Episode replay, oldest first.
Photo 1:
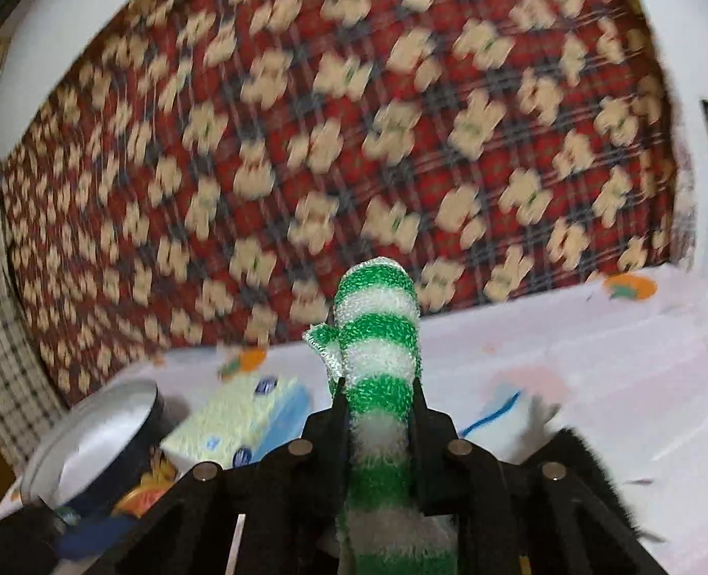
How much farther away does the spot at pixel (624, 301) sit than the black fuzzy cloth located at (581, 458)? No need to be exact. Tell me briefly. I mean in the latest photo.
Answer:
It's 193 mm deeper.
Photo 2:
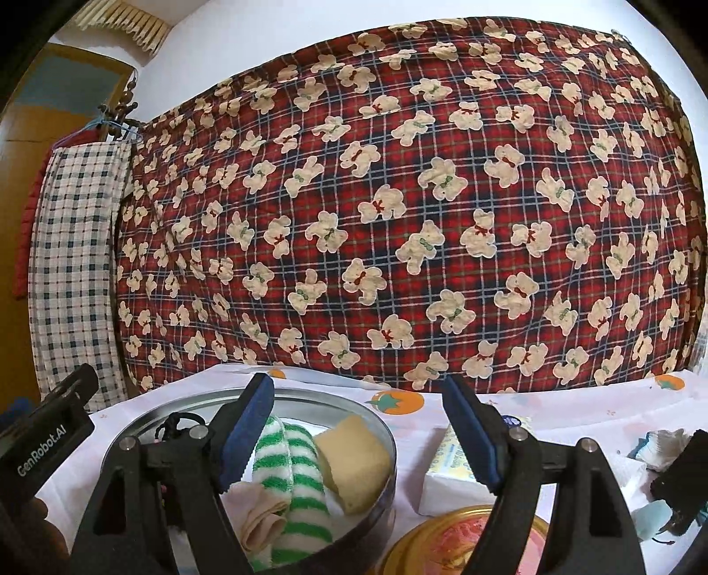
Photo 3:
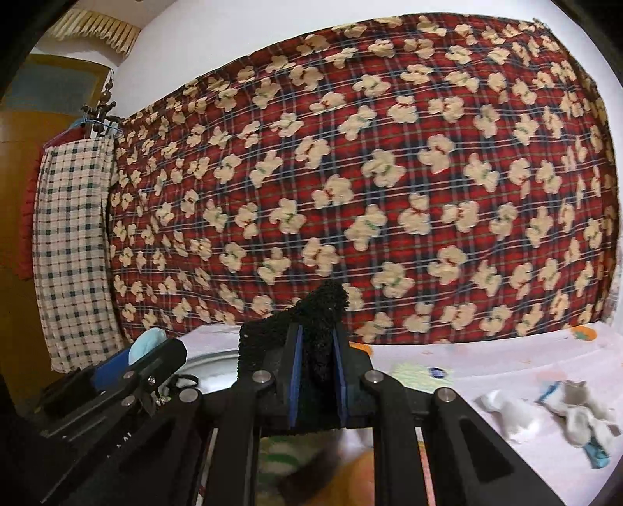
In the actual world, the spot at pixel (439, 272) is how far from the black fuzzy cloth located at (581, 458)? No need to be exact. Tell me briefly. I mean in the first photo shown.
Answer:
That's roughly 323 mm.
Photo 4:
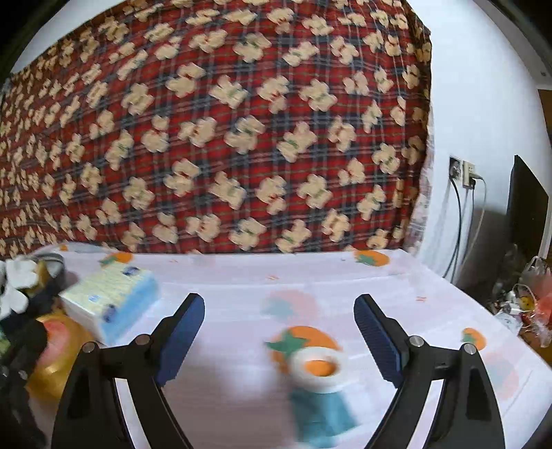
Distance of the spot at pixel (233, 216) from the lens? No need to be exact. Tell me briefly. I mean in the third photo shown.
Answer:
I'd estimate 512 mm.
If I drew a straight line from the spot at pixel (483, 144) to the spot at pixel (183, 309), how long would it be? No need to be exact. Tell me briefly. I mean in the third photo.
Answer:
~899 mm
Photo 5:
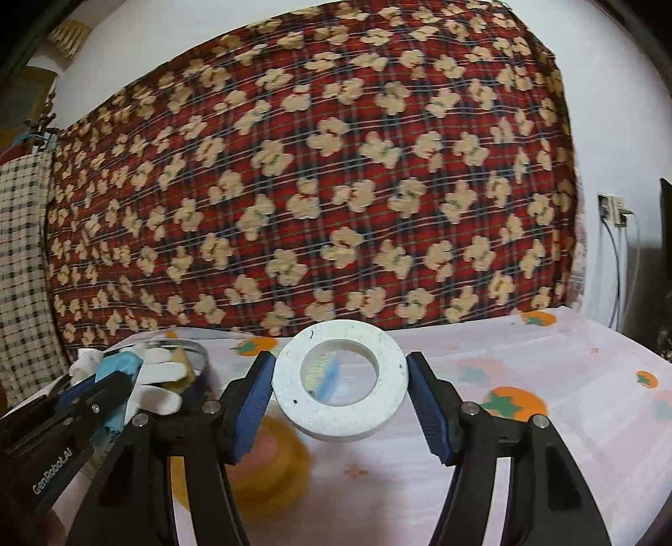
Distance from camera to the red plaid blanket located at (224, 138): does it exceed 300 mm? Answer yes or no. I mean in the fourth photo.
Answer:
yes
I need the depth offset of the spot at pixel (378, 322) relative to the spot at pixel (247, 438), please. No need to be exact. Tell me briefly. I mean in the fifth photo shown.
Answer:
Close to 439 mm.
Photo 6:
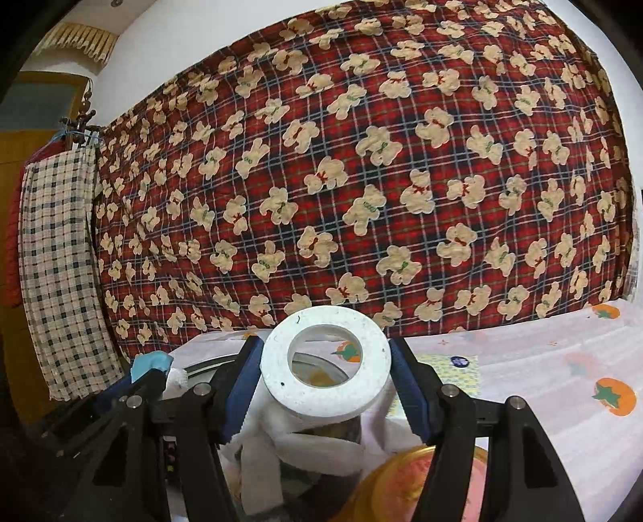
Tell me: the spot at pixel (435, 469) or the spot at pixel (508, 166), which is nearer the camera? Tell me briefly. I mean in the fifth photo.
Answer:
The spot at pixel (435, 469) is nearer.
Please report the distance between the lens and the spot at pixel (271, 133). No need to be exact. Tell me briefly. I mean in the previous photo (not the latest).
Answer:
About 407 mm.
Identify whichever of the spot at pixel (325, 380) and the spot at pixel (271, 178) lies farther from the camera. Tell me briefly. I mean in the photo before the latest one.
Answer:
Probably the spot at pixel (271, 178).
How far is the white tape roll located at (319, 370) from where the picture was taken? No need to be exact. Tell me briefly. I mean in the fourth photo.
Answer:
Around 179 mm.
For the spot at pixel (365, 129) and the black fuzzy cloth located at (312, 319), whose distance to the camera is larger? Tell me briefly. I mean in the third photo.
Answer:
The spot at pixel (365, 129), by depth.
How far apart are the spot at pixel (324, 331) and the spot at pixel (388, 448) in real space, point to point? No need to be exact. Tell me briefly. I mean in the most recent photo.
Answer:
It comes to 171 mm.
